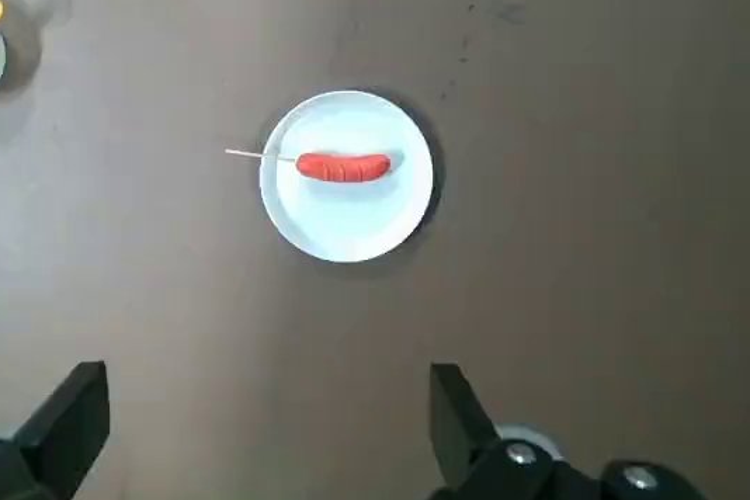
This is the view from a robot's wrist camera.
What side-to-side motion aligns the claw with the red sausage?
=> 2.9 centimeters to the right.
Do we move right or left to line up with the white plate at [336, 221]?
=> Right.
In the direction the fingers point, how far is the white plate at [336, 221] ahead of the jaws?
=> 44.4 centimeters.
The red sausage: how far in front of the fingers, along the direction the hand points?
=> 41.7 centimeters.
